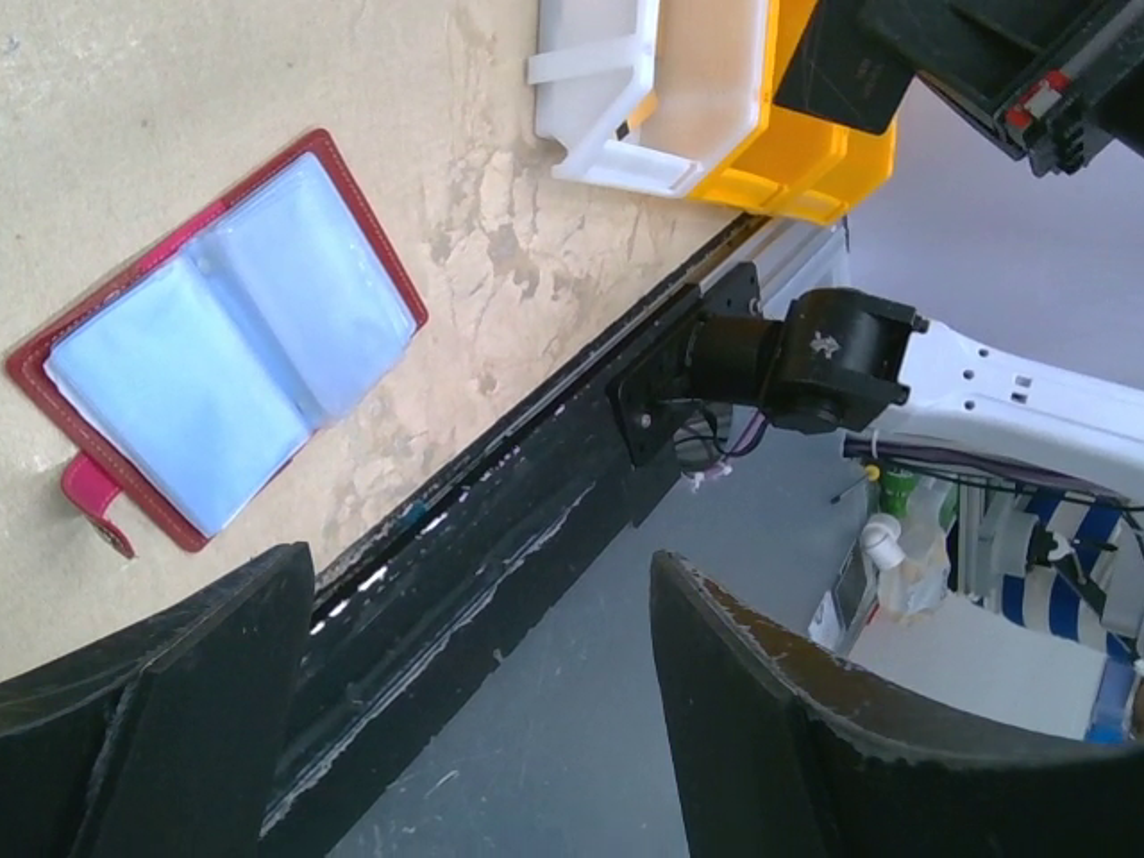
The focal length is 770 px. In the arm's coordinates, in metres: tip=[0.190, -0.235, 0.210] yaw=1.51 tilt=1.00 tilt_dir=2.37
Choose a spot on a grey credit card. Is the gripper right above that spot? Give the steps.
Grey credit card: at (846, 79)
Going straight down, the gripper lands at: (113, 443)
Offset right in the picture ≈ 0.244 m
Offset up in the picture ≈ 0.149 m
Picture right, in the arm's axes = (cos(yaw), sin(yaw)) = (cos(1.51), sin(1.51)) = (0.061, 0.998)
Picture up, in the arm's axes = (-sin(yaw), cos(yaw)) = (-0.998, 0.061)
Move = offset right × picture right + offset up × picture up = 0.244 × (0.061, 0.998) + 0.149 × (-0.998, 0.061) = (-0.134, 0.253) m
New position = tip + move = (0.190, -0.235) + (-0.134, 0.253) = (0.056, 0.018) m
Distance to move = √((-0.134)² + 0.253²) = 0.286 m
Lined up (within 0.02 m)? 0.286 ≥ 0.02, so no
